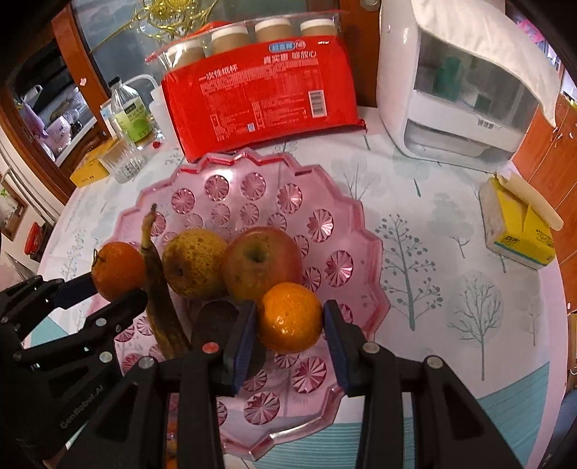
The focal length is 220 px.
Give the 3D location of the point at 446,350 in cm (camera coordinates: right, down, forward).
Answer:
(15.6, 10.1, 16.0)

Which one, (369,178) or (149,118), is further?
(149,118)

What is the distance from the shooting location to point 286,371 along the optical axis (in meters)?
0.148

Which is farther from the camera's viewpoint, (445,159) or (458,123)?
(445,159)

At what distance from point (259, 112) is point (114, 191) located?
334mm

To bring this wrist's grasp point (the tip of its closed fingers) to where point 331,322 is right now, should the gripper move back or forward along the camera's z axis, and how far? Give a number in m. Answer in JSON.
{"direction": "back", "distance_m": 0.033}

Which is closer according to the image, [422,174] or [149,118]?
[422,174]

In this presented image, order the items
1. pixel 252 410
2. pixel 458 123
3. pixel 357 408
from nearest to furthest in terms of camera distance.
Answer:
pixel 252 410 → pixel 357 408 → pixel 458 123

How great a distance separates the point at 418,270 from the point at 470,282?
0.075 m

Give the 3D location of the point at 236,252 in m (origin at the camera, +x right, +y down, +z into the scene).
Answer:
(-0.039, 0.003, 0.159)

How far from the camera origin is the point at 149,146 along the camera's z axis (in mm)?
391

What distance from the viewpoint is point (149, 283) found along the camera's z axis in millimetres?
169

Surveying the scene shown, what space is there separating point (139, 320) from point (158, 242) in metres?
0.091

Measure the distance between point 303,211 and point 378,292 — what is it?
10.3cm

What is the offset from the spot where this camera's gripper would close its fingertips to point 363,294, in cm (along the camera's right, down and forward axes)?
(5.0, -0.5, 1.3)

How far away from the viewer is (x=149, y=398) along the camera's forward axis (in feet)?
0.153

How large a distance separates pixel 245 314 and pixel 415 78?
0.289 metres

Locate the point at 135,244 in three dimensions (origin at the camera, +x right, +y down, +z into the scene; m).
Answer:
(-0.172, -0.005, 0.203)

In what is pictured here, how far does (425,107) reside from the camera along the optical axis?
186mm

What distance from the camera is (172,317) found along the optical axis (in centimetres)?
17.2

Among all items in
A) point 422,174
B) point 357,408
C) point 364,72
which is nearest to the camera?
point 357,408

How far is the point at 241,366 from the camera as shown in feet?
0.252

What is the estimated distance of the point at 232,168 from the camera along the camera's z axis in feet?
0.717

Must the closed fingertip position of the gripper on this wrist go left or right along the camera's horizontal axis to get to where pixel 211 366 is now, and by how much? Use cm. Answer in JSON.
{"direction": "left", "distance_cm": 3.0}

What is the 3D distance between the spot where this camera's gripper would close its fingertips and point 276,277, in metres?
0.028

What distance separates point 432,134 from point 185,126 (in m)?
0.358

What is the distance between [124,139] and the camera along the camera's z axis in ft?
0.945
